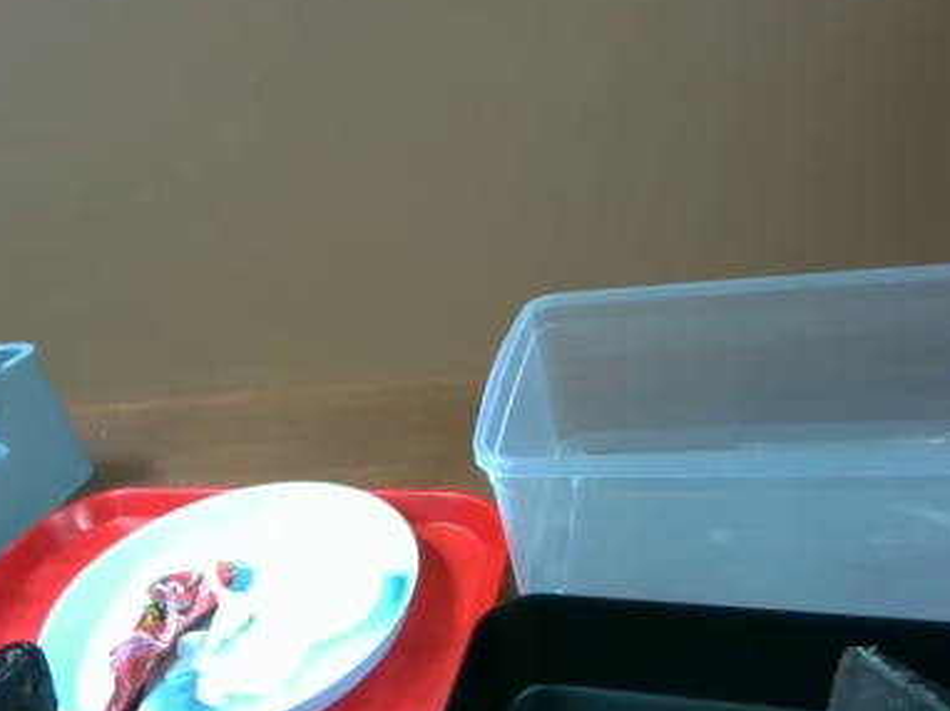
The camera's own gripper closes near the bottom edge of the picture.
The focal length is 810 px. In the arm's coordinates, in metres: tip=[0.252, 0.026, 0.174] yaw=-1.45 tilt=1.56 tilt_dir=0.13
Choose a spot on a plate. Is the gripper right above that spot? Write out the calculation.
Plate: at (327, 568)
Going straight down, the gripper lands: below the image
Gap right in the image ≈ -0.090 m
Gap up in the image ≈ 0.269 m
Image right, in the arm's axes = (cos(yaw), sin(yaw)) = (cos(-1.45), sin(-1.45)) = (0.121, -0.993)
Image up, in the arm's axes = (-sin(yaw), cos(yaw)) = (0.993, 0.121)
Move = gap right · image right + gap up · image up = -0.090 · (0.121, -0.993) + 0.269 · (0.993, 0.121) = (0.256, 0.122) m
Goal = tip + move = (0.252, 0.026) + (0.256, 0.122) = (0.508, 0.148) m
Distance to move = √(0.256² + 0.122²) = 0.284 m
Lined up (within 0.02 m)? 0.284 ≥ 0.02, so no
